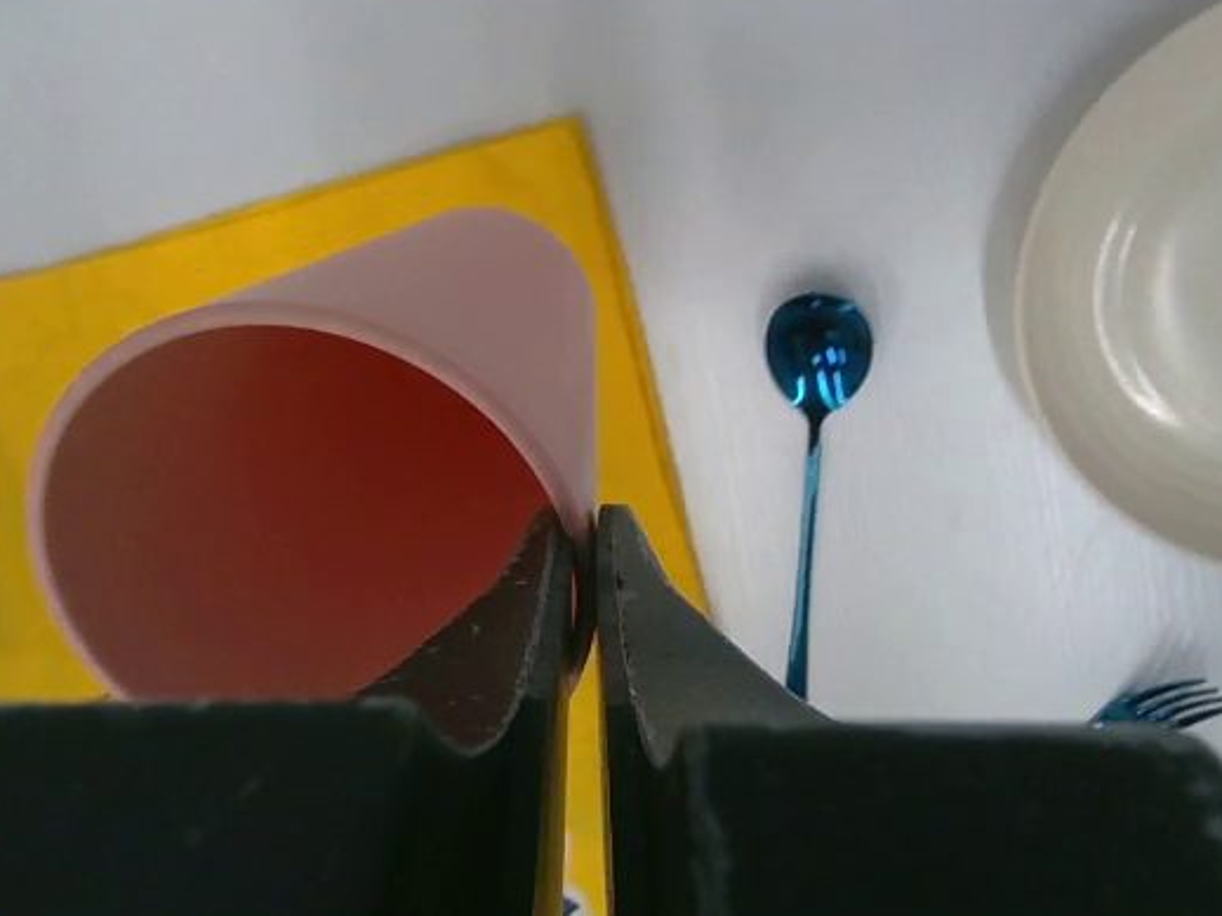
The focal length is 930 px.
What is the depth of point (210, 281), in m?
0.408
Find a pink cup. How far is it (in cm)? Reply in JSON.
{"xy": [304, 465], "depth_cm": 19.5}
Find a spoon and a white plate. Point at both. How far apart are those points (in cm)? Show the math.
Spoon: at (815, 333), depth ≈ 32.7 cm
White plate: at (1192, 250), depth ≈ 31.0 cm
Difference across the image ≈ 12.8 cm
Depth difference = 32.7 - 31.0 = 1.7 cm
Straight-line distance = sqrt(difference across the image^2 + depth difference^2) = sqrt(12.8^2 + 1.7^2) = 12.9 cm
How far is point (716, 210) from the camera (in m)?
0.349
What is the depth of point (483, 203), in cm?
36.8
